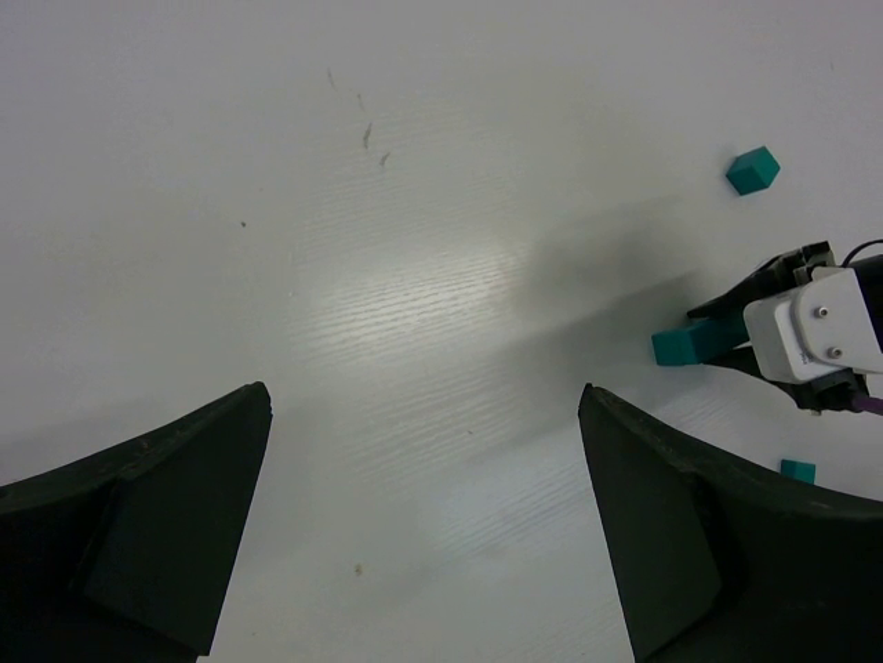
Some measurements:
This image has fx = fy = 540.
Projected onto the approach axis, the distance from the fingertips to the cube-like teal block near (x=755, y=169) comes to 295 mm.
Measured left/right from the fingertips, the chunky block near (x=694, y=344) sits 185 mm to the right.
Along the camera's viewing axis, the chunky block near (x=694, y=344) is 385 mm out.
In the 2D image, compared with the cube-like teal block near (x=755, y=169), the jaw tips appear lower.
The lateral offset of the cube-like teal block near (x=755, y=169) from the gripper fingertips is 258 mm to the right.
